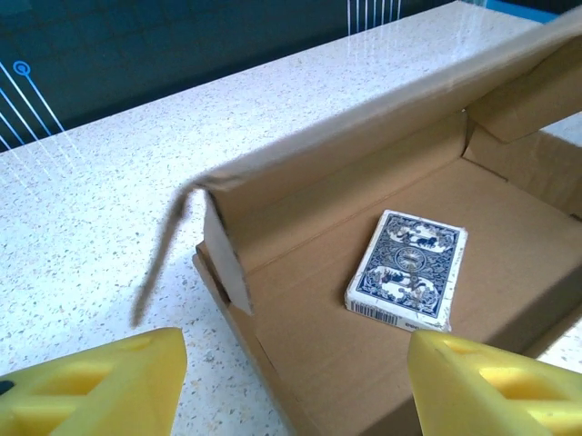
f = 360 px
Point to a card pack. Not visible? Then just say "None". (x=409, y=268)
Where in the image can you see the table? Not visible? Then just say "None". (x=91, y=209)
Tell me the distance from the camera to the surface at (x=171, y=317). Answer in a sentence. From the lens, the surface at (x=171, y=317) is about 272 mm away.
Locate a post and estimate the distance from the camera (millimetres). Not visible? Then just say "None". None
